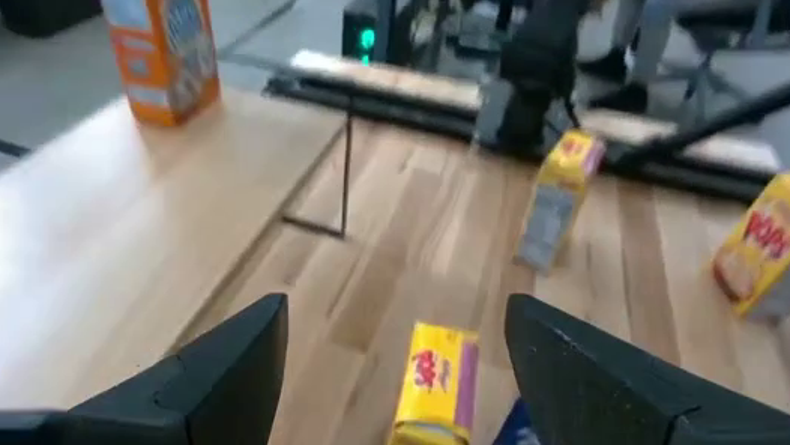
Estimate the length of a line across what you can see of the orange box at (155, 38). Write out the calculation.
Physical size ≈ 7.9 cm
Edge pixels: (113, 45), (211, 31)
Size in the image = sqrt((211 - 113)^2 + (45 - 31)^2) = 99 px
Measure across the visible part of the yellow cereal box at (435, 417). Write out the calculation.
Physical size ≈ 3.8 cm
Edge pixels: (398, 409), (471, 426)
Size in the image = sqrt((471 - 398)^2 + (426 - 409)^2) = 75 px
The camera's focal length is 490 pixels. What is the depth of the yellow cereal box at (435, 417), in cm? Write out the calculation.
Distance = focal length * physical size / size in the image = 490 * 3.8 / 75 = 24.8 cm
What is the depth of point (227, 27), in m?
3.226
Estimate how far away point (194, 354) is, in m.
0.075
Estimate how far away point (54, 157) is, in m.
0.360
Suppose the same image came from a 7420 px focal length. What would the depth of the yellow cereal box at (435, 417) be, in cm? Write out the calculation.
Distance = focal length * physical size / size in the image = 7420 * 3.8 / 75 = 375.9 cm
